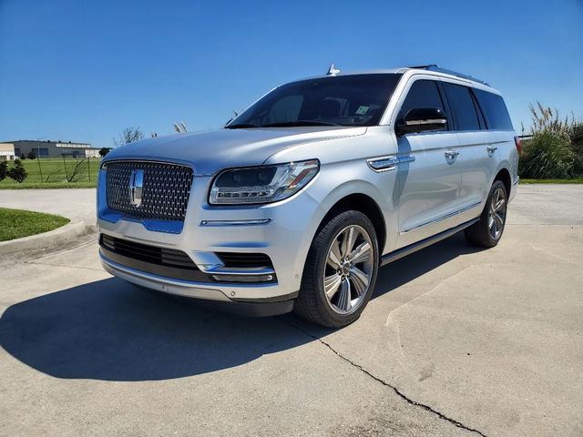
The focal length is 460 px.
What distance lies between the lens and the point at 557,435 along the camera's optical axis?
215cm

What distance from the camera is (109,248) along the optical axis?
137 inches

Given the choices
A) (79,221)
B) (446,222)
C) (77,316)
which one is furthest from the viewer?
(79,221)

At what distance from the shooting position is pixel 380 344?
10.2 feet

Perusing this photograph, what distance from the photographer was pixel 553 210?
871cm

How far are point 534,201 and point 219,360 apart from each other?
365 inches

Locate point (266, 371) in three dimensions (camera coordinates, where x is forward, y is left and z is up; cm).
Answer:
(277, 15, -92)

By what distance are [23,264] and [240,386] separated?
12.2ft

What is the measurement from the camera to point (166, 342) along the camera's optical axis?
316 centimetres

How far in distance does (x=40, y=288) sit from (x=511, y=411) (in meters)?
4.01

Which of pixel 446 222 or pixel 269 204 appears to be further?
pixel 446 222

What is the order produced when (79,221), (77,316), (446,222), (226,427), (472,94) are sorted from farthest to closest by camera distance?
(79,221) → (472,94) → (446,222) → (77,316) → (226,427)

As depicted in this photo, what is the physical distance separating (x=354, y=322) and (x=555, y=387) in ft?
4.48

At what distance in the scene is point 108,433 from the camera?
221cm

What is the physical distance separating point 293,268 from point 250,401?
0.81 m

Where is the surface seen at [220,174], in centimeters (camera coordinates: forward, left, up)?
(280, 43, 27)

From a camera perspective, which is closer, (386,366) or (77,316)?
(386,366)

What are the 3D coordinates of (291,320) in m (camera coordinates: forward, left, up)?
(3.53, 0.00, -0.78)

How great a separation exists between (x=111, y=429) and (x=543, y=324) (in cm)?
299

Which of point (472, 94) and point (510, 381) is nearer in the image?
point (510, 381)

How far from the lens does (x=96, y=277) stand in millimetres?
4688

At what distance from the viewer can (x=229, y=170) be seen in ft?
9.19

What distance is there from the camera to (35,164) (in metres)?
63.2
